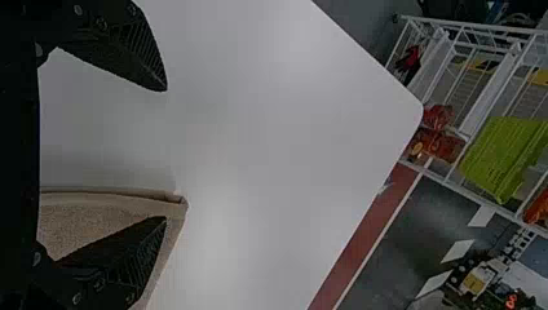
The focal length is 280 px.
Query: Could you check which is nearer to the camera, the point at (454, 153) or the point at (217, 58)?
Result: The point at (217, 58).
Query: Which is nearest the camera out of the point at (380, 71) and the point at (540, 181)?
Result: The point at (380, 71).
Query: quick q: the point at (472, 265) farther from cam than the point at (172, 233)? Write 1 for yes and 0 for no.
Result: 1
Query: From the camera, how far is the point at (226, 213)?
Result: 33.8 cm.
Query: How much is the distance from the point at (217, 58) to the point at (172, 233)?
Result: 17.5 cm.
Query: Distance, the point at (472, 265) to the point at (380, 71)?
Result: 937.8 cm.
